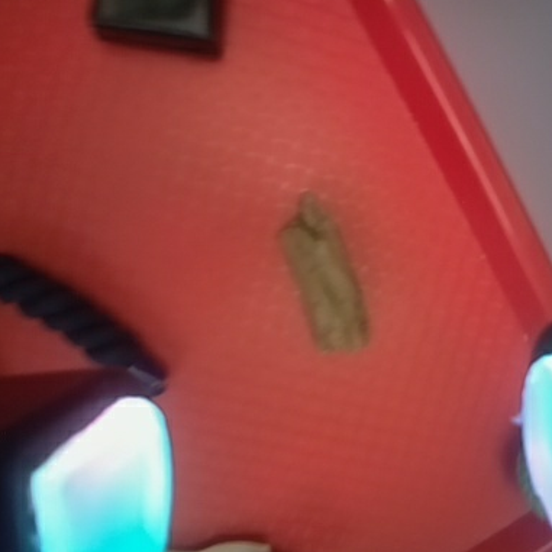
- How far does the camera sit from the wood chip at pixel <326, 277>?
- Approximately 7.1 in.
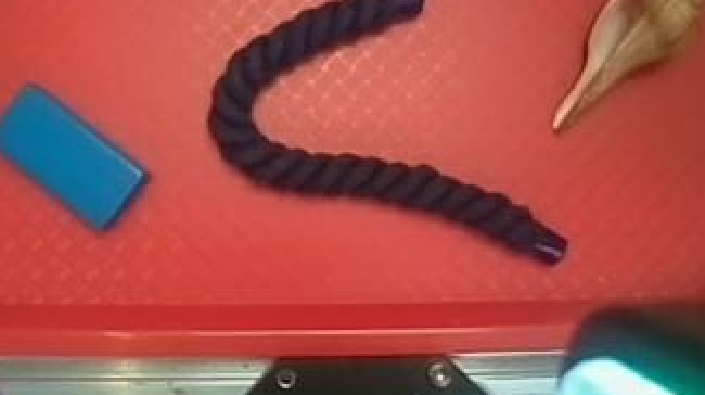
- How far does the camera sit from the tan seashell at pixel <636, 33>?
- Approximately 11.2 in.
